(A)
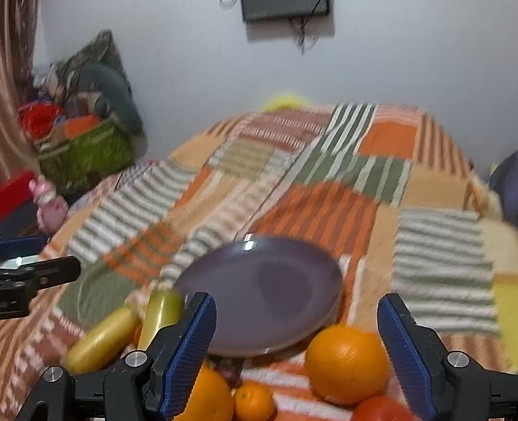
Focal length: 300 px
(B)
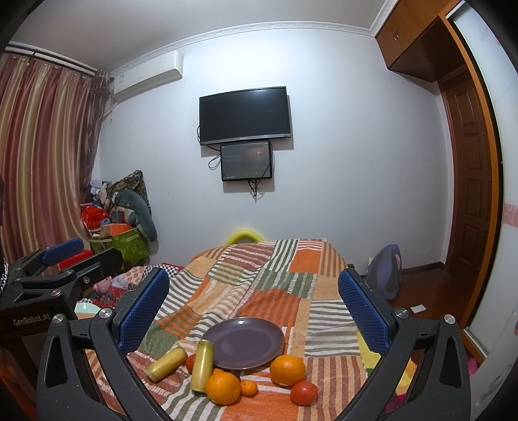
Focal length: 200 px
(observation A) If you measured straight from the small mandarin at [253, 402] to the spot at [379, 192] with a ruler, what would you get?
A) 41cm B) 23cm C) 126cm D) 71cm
A) 41cm

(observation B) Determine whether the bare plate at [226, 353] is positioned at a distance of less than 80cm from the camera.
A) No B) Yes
B) Yes

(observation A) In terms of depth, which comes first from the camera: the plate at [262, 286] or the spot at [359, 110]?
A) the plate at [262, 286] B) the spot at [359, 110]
A) the plate at [262, 286]

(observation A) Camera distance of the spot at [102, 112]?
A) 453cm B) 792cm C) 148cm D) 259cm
C) 148cm

